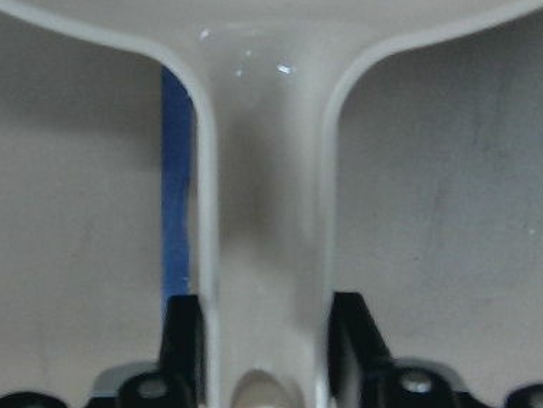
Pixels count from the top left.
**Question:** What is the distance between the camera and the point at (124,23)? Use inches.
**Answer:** 6.1 in

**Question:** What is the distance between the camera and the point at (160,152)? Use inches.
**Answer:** 8.8 in

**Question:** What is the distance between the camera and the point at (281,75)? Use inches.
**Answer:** 6.6 in

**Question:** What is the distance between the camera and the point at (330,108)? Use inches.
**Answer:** 6.3 in

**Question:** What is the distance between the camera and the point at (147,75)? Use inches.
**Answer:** 8.4 in

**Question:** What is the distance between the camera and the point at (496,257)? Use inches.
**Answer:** 9.9 in

